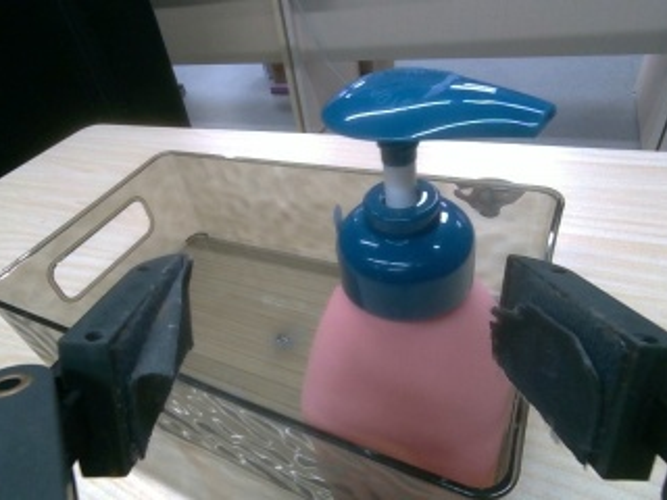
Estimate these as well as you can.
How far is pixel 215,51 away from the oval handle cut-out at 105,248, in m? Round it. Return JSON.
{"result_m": 1.58}
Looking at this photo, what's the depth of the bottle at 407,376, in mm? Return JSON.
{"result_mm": 126}
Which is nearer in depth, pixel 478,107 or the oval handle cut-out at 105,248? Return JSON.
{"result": "pixel 478,107"}
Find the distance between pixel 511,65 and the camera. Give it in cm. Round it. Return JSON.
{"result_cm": 205}
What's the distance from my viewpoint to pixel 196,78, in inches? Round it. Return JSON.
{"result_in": 106}
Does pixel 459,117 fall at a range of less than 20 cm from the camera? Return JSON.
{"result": true}
